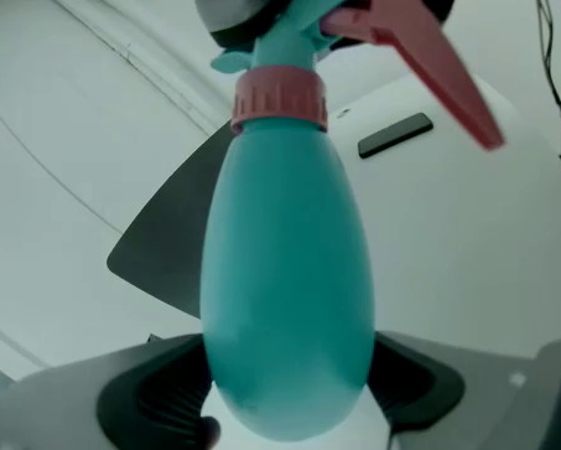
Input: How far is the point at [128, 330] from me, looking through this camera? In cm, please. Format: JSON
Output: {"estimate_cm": 40.2}
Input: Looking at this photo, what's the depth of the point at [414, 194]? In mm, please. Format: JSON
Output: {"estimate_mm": 233}
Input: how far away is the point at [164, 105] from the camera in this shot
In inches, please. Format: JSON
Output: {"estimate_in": 23.6}
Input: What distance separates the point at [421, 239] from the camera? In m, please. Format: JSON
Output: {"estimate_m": 0.187}
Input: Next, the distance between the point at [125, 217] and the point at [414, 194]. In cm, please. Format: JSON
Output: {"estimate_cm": 69.6}
